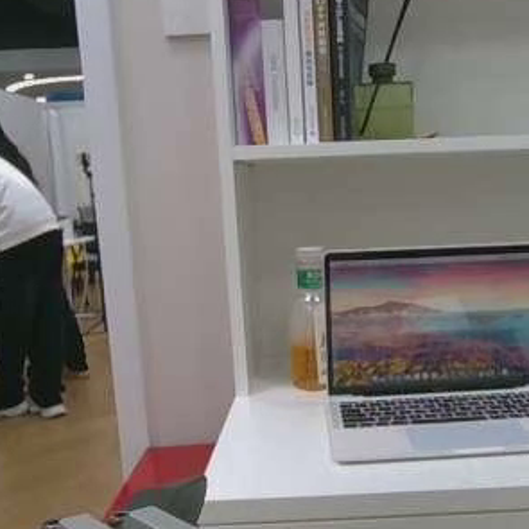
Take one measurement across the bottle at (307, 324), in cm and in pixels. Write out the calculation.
Actual span ≈ 20.2 cm
Endpoints: (307, 248), (307, 390)
Span in pixels = 390 - 248 = 142 px
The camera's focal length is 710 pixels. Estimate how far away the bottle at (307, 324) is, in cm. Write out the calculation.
Depth = focal length * actual span / span in pixels = 710 * 20.2 / 142 = 101.0 cm
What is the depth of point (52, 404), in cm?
338.5
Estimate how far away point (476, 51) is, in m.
1.142
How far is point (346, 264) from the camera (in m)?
0.858
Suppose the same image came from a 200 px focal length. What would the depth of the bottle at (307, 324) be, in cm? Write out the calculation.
Depth = focal length * actual span / span in pixels = 200 * 20.2 / 142 = 28.5 cm
